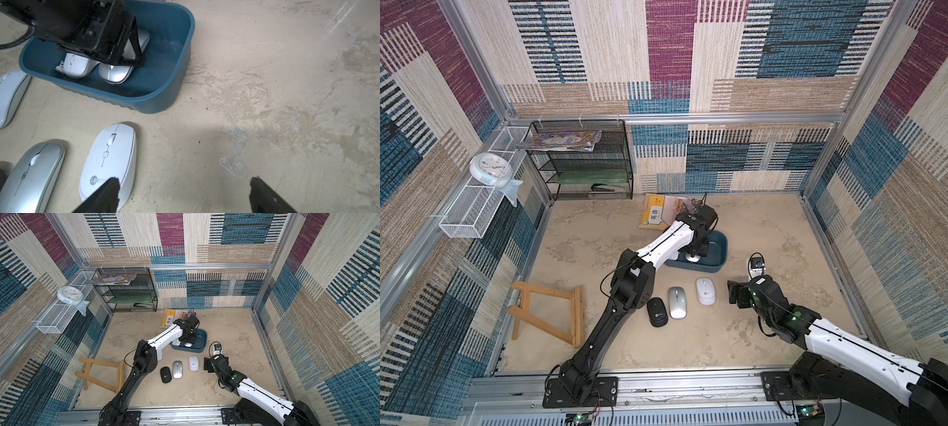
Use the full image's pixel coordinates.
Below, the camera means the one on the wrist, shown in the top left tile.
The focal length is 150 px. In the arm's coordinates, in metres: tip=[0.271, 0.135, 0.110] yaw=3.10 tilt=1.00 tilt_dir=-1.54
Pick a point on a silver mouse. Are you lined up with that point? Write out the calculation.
Silver mouse: pixel (117, 75)
Where the gripper would land if lowered vertically: (193, 192)
Offset right in the image ≈ -0.123 m
Offset up in the image ≈ 0.158 m
Image right, in the arm's axes = (cos(yaw), sin(yaw)) = (cos(3.10), sin(3.10)) = (-0.999, 0.042)
Image up, in the arm's axes = (-sin(yaw), cos(yaw)) = (-0.042, -0.999)
Move = offset right * image right + offset up * image up = -0.123 * (-0.999, 0.042) + 0.158 * (-0.042, -0.999) = (0.116, -0.163) m
Goal = tip + move = (0.271, 0.135) + (0.116, -0.163) = (0.387, -0.028) m
Length of the move = sqrt(0.116^2 + (-0.163)^2) = 0.200 m
Lined up (within 0.02 m)? 0.200 >= 0.02, so no
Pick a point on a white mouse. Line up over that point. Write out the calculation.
White mouse: pixel (77, 65)
Where the gripper would land if lowered vertically: (193, 192)
Offset right in the image ≈ -0.195 m
Offset up in the image ≈ 0.176 m
Image right, in the arm's axes = (cos(yaw), sin(yaw)) = (cos(3.10), sin(3.10)) = (-0.999, 0.042)
Image up, in the arm's axes = (-sin(yaw), cos(yaw)) = (-0.042, -0.999)
Move = offset right * image right + offset up * image up = -0.195 * (-0.999, 0.042) + 0.176 * (-0.042, -0.999) = (0.187, -0.184) m
Goal = tip + move = (0.271, 0.135) + (0.187, -0.184) = (0.458, -0.049) m
Length of the move = sqrt(0.187^2 + (-0.184)^2) = 0.262 m
Lined up to begin with (within 0.02 m)? 0.262 >= 0.02, so no
